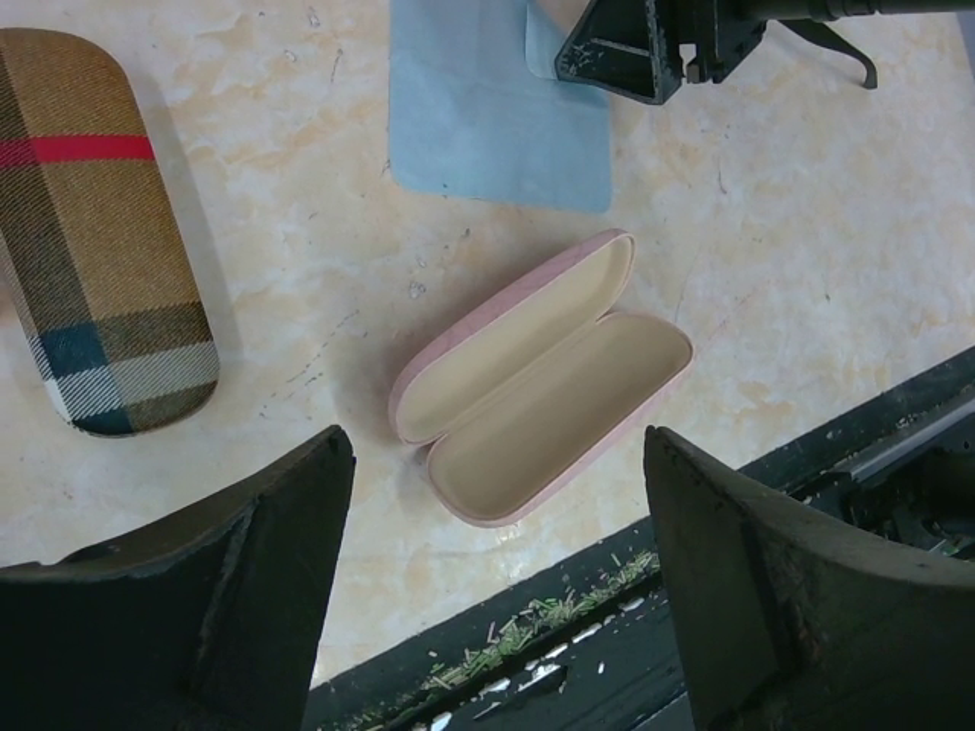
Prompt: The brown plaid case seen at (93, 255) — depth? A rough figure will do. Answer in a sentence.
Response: The z-distance from the camera to the brown plaid case seen at (93, 255) is 9 inches.

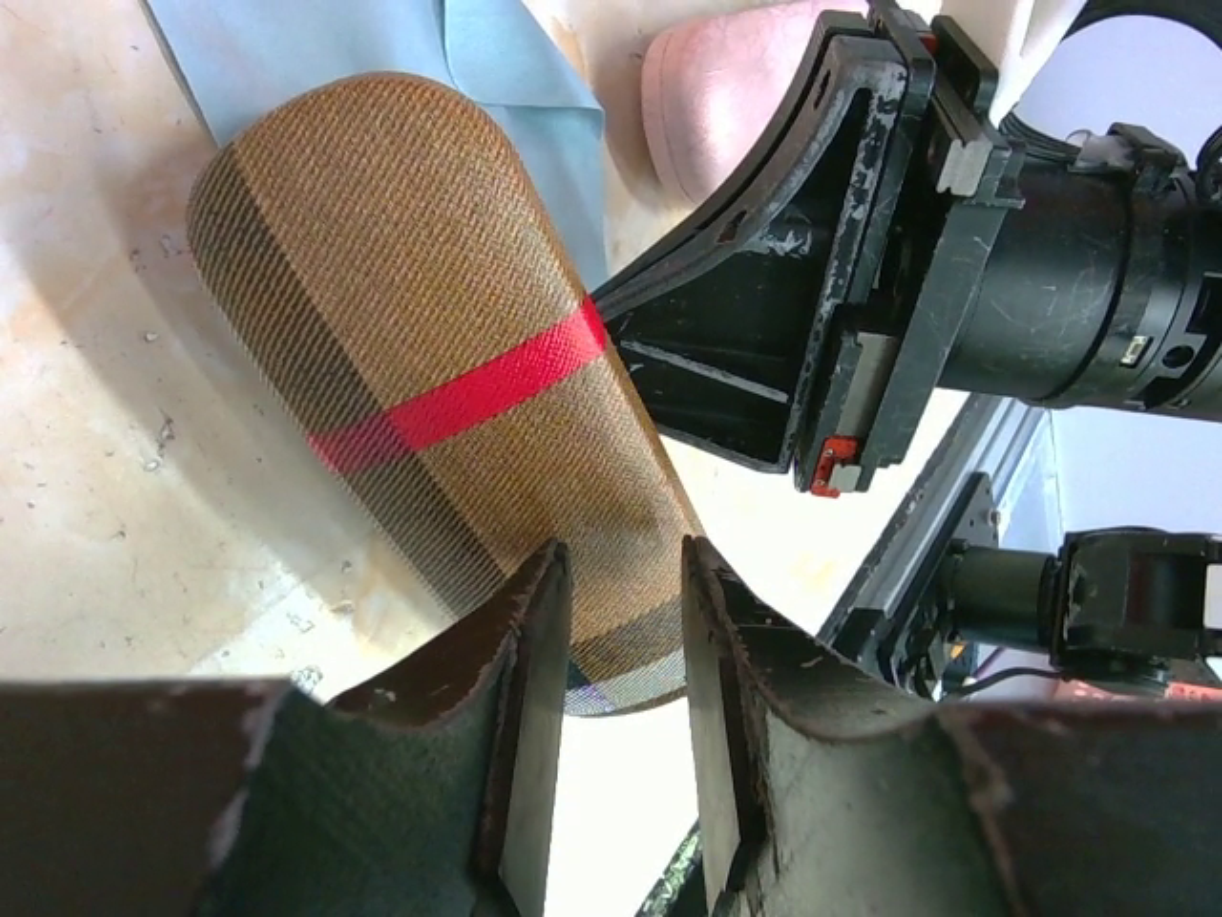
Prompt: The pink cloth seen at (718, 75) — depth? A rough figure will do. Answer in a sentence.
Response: The z-distance from the camera to the pink cloth seen at (718, 75) is 9 inches.

